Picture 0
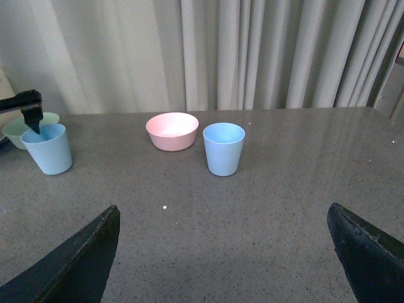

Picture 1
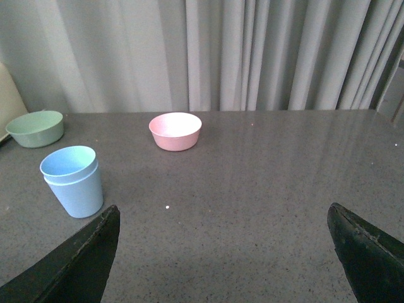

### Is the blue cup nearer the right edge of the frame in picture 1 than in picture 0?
no

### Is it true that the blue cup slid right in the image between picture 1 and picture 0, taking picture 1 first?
yes

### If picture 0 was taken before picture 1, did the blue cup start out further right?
yes

